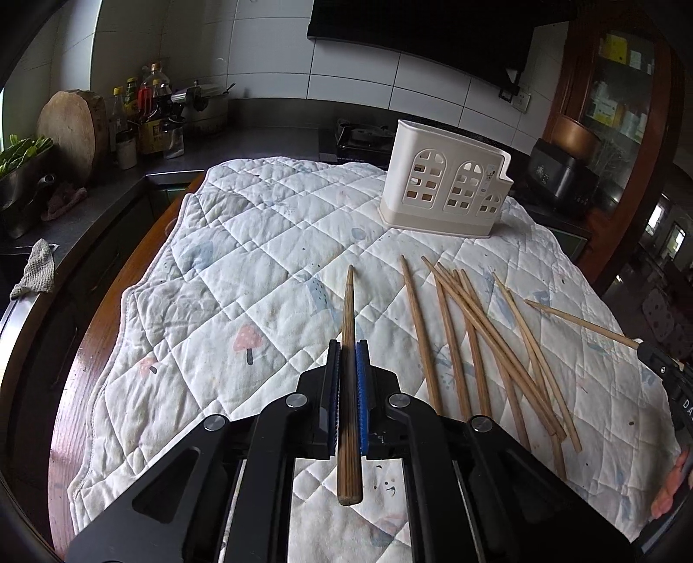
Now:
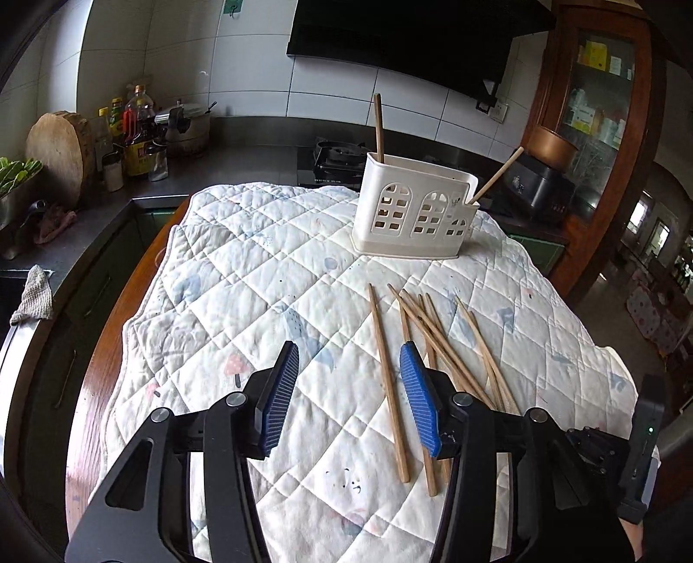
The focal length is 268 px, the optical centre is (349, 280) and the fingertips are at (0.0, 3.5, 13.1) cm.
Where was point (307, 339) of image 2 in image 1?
[334, 311]
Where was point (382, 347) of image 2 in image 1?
[419, 323]
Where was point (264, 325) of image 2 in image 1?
[283, 295]
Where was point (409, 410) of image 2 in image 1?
[452, 395]
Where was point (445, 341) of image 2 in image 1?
[486, 319]
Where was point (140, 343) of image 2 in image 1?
[139, 312]
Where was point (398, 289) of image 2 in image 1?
[433, 262]
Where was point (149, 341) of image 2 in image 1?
[150, 309]
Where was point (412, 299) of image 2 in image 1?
[448, 273]
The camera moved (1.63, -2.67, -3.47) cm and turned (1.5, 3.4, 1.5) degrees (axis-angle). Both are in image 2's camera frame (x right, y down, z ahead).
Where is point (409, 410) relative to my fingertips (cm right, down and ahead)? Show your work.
Match in image 1: (452, 395)
Lens distortion: too large to triangulate
Depth ≈ 22.7 cm
Right of the camera ≈ 5.7 cm
Down from the camera ≈ 12.3 cm
Offset = (right, down, depth) − fingertips = (5.7, 12.3, 22.7) − (0.0, 3.5, 13.1) = (5.7, 8.8, 9.6) cm
Is that point where the fingertips would close? no
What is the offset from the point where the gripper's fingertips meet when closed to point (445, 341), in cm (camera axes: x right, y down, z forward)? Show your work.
Match in image 1: (486, 319)
Lens distortion: too large to triangulate
Depth ≈ 28.9 cm
Right of the camera ≈ 11.1 cm
Down from the camera ≈ 7.0 cm
Offset = (right, down, depth) − fingertips = (11.1, 7.0, 28.9) − (0.0, 3.5, 13.1) = (11.1, 3.5, 15.8) cm
Is that point where the fingertips would close? no
